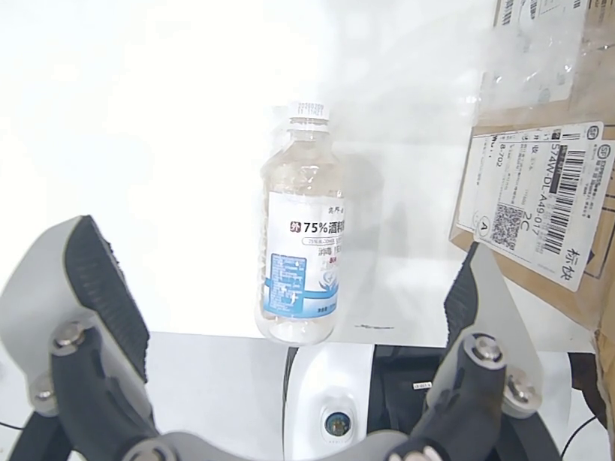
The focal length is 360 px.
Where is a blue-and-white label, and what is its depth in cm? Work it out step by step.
Pixel: (303, 237)
Edges: (299, 317), (307, 197)
Apparent size = √((307 - 299)² + (317 - 197)²) = 120 px
Physical size ≈ 8.7 cm
Distance from the camera = focal length · physical size / apparent size = 360 · 8.7 / 120 = 26.1 cm
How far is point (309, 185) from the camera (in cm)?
24.5
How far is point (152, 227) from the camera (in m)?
0.315
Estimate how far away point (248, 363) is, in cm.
102.6
